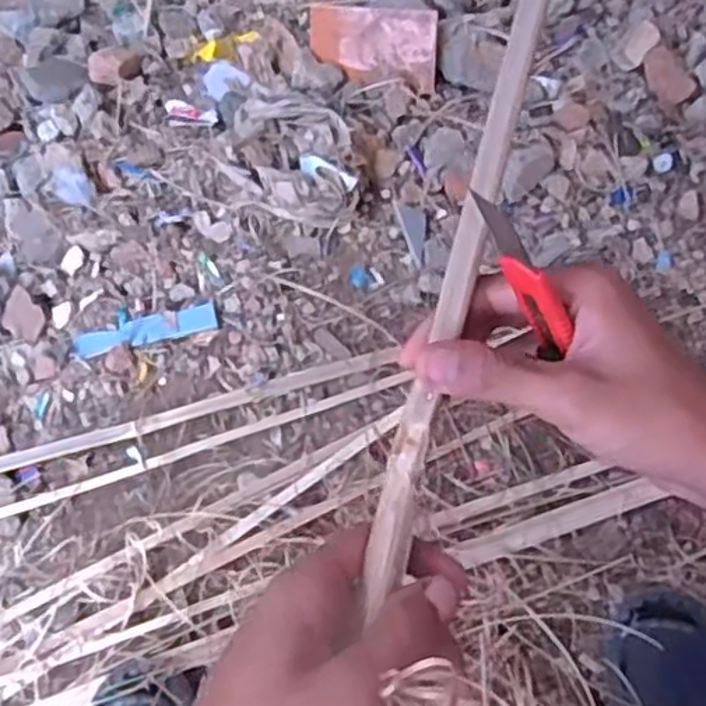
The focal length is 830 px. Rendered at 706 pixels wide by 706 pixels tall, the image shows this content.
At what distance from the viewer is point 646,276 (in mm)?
1134

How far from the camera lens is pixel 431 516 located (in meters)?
0.930

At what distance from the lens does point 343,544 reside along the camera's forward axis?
35.3 cm

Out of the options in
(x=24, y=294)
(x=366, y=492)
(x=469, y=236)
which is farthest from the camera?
(x=24, y=294)

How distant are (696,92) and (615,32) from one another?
0.510ft

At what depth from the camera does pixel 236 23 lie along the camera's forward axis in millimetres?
1321

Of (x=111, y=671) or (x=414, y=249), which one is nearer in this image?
(x=111, y=671)

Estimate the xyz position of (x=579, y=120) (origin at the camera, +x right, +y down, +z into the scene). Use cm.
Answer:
(33.8, -34.9, 123.0)

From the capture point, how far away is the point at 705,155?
1.206 meters

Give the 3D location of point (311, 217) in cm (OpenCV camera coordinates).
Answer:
(-5.8, -18.9, 113.8)

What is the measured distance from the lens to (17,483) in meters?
1.010

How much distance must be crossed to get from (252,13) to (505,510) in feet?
2.919

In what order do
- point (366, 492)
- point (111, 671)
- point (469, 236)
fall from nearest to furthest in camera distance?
point (469, 236) < point (111, 671) < point (366, 492)

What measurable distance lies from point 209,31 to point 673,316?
853mm

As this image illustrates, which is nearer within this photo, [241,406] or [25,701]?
[25,701]

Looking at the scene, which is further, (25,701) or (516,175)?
(516,175)

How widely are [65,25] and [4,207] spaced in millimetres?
400

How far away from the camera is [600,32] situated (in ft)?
4.216

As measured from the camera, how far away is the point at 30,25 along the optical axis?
1.334 meters

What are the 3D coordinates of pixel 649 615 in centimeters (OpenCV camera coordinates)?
(30.4, 26.8, 88.0)

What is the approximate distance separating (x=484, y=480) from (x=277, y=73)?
27.00 inches

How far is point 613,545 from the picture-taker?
0.950 m

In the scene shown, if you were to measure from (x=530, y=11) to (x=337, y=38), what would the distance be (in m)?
0.971
